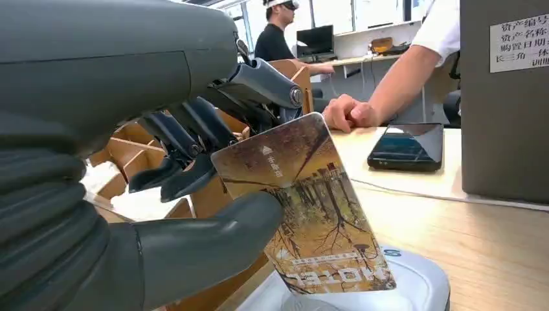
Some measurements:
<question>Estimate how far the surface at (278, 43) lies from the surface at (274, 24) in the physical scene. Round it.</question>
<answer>I get 12 cm.</answer>
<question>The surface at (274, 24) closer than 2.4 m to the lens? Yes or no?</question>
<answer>Yes.</answer>
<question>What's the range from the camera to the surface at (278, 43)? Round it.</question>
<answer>178 cm or so.</answer>
